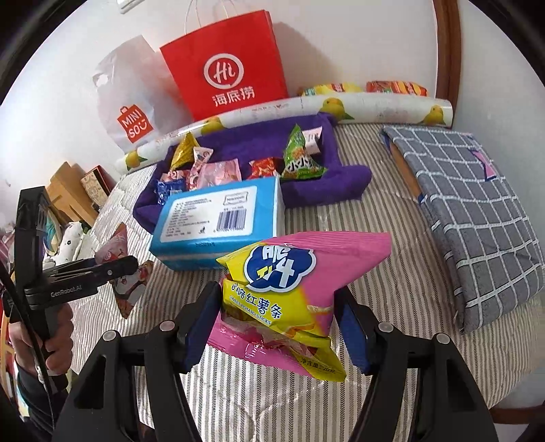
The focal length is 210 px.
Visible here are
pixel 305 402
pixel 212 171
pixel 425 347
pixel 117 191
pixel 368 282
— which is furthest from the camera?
pixel 117 191

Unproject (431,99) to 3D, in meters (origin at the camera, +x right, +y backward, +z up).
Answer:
(0.341, -0.296, 0.292)

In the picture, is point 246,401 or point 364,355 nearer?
point 364,355

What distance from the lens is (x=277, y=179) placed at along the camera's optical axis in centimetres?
23.0

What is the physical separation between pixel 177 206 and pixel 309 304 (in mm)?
211

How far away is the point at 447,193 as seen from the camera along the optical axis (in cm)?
19.6

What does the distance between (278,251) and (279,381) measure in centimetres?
14.6

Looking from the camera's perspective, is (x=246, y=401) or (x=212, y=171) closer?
(x=246, y=401)

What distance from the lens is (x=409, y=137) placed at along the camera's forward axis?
0.268m

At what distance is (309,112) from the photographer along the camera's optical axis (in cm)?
35.4

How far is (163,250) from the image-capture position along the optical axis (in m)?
0.214

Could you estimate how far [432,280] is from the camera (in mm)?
181

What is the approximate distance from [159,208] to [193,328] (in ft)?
0.912

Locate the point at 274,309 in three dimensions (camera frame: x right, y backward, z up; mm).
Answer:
(-1, -91, -36)

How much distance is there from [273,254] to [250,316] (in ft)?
0.106

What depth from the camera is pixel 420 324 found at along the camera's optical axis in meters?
0.159

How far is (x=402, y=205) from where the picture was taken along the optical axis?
0.805 feet
